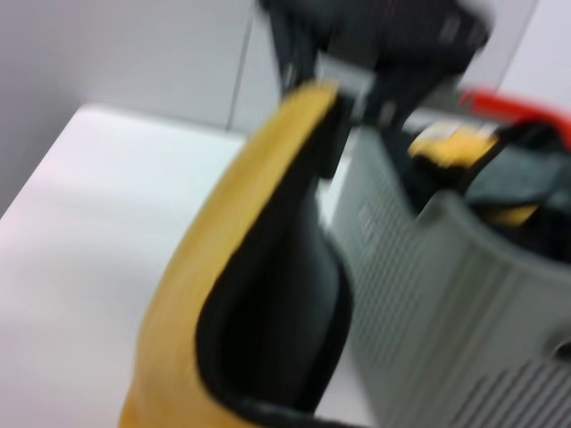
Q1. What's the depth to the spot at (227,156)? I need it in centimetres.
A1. 77.1 centimetres or so.

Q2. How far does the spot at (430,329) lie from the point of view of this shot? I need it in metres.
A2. I'd estimate 0.366 metres.

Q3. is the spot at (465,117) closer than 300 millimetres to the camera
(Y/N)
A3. N

